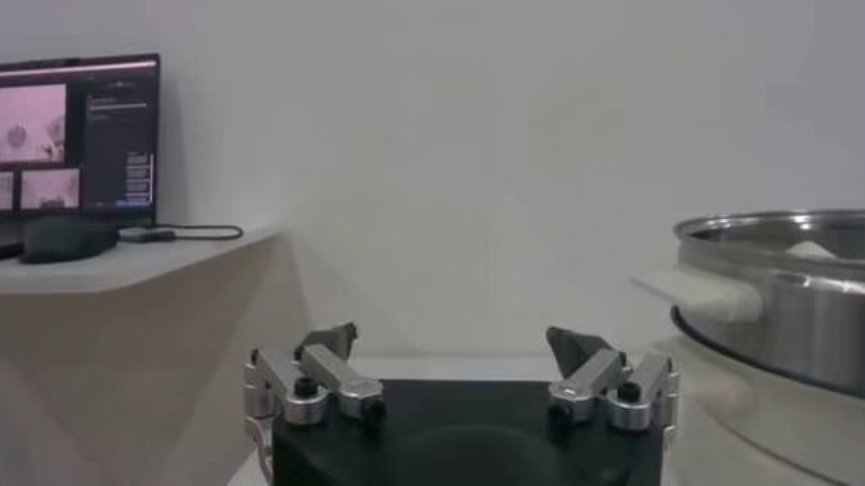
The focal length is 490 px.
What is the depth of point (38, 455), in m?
0.813
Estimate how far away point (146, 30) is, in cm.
74.4
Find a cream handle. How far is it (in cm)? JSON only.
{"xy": [719, 298], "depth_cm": 29.7}
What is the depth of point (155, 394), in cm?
77.8
